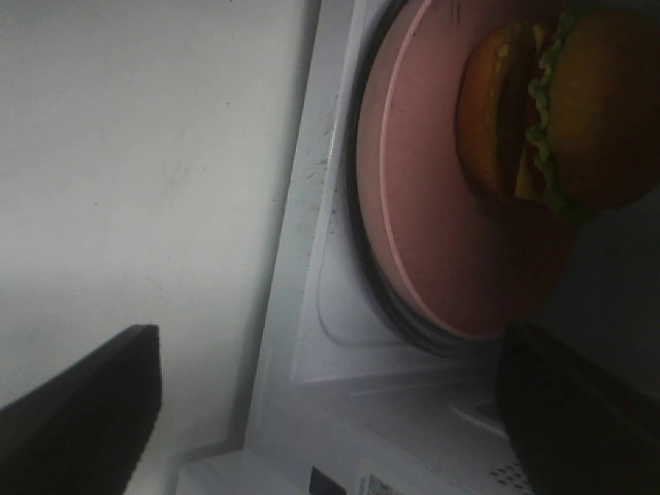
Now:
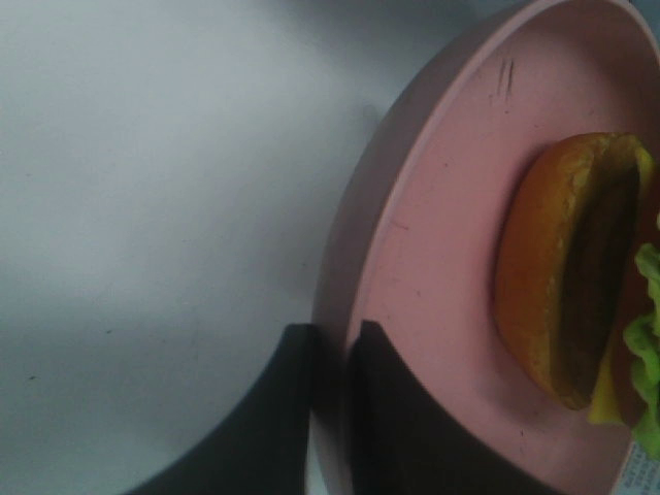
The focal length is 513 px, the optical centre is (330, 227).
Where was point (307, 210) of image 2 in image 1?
out of view
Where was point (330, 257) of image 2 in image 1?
moved
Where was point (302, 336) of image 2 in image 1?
on the gripper
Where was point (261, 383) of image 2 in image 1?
on the gripper
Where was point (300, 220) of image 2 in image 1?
out of view
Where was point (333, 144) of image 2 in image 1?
out of view
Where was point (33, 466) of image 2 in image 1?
out of view
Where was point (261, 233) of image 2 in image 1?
out of view
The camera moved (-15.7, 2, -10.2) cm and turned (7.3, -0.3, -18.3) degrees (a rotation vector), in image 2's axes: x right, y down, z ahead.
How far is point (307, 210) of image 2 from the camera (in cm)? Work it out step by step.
Same point in image 1: out of view, so can't triangulate
Estimated depth ~ 28.2 cm
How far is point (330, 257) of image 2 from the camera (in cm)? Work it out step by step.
Same point in image 1: it moved, so can't triangulate
Estimated depth ~ 11.1 cm
